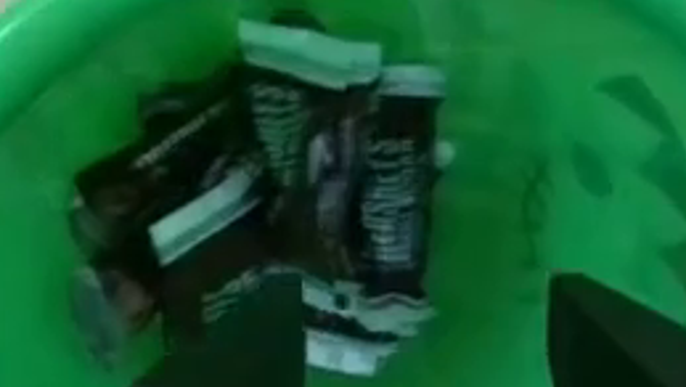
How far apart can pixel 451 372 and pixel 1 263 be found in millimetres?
128

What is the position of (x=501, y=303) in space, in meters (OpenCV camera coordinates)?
(0.043, 0.029, 0.232)

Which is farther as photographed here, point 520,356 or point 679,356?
point 520,356

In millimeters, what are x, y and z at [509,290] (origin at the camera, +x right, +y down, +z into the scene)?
(45, 26, 230)

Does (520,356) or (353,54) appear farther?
(520,356)

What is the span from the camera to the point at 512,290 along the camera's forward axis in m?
0.23

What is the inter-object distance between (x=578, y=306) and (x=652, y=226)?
9.3 centimetres

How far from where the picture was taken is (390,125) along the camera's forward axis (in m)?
0.20

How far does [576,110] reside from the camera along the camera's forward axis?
0.18m

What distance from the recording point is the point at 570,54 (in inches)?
6.44

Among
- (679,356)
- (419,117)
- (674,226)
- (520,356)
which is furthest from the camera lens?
(520,356)

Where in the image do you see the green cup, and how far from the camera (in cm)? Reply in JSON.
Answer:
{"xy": [1, 367], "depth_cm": 15.3}

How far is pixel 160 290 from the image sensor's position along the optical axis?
7.86 inches

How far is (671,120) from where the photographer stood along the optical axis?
155 mm

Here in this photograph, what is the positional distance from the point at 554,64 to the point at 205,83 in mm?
83

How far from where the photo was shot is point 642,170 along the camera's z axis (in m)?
0.17

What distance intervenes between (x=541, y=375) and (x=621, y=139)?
0.232 ft

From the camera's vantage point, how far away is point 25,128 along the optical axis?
119mm
